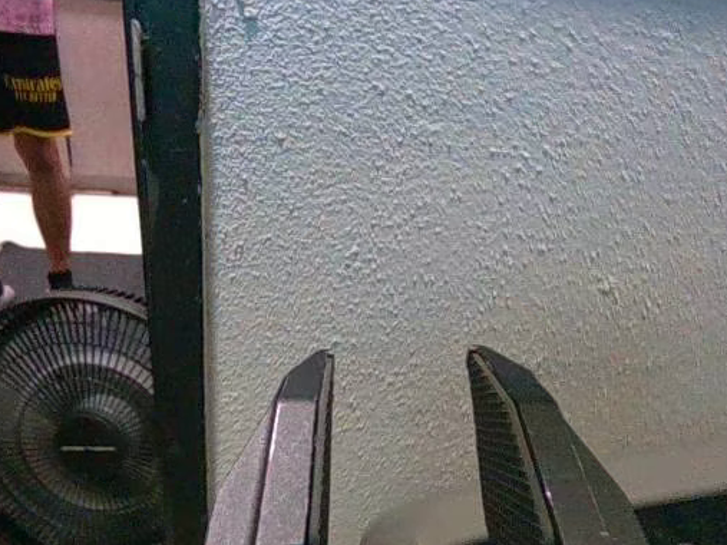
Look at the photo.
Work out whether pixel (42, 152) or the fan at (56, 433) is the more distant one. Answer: Pixel (42, 152)
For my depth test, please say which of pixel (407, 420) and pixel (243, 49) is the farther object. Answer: Pixel (407, 420)
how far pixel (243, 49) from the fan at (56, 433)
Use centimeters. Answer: Approximately 53.7 centimeters
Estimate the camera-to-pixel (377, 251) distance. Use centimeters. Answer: Approximately 24.6 centimeters
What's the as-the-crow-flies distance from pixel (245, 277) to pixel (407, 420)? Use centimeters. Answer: Approximately 11.3 centimeters
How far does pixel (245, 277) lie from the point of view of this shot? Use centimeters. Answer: Approximately 24.3 centimeters
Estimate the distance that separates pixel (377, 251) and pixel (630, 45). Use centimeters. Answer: Approximately 12.2 centimeters
